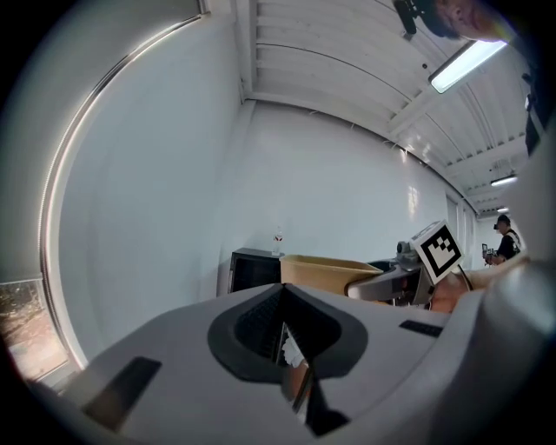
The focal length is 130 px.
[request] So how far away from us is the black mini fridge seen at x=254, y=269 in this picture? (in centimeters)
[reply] 85.6 cm
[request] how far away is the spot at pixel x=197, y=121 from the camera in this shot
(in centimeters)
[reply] 62.9 cm
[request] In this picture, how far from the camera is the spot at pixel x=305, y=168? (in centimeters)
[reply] 127.6 cm
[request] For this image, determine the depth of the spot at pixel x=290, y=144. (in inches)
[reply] 50.7 in
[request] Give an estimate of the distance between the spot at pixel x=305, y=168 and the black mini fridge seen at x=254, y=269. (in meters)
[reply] 1.068 m
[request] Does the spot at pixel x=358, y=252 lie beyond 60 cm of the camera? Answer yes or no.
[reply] Yes
